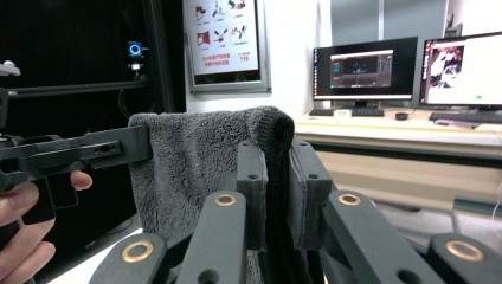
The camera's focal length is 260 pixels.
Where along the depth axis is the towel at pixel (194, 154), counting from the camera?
0.15 metres
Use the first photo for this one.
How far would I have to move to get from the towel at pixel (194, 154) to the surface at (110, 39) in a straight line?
1.57 metres
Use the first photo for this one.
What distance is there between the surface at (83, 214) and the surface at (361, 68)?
1.91 metres
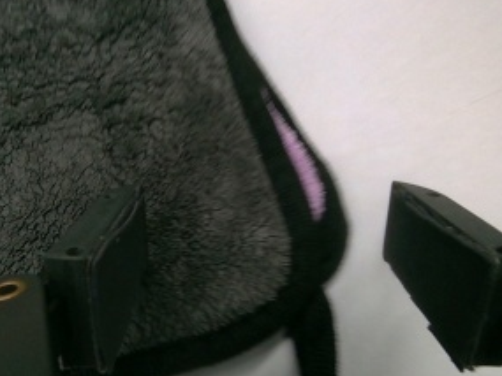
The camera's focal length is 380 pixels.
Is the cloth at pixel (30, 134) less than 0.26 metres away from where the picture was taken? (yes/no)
Yes
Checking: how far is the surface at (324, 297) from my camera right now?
0.12 metres
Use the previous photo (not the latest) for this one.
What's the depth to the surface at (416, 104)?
1.51 metres
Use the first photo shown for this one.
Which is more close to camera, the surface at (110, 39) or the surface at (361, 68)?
The surface at (110, 39)
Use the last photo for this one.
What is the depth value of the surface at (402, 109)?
0.15 metres
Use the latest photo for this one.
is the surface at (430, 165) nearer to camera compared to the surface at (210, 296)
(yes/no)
No
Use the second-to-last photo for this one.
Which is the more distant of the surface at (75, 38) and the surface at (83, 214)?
The surface at (83, 214)
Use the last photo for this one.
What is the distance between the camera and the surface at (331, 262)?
0.13 metres
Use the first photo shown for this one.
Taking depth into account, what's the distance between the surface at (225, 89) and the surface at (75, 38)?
0.84 metres
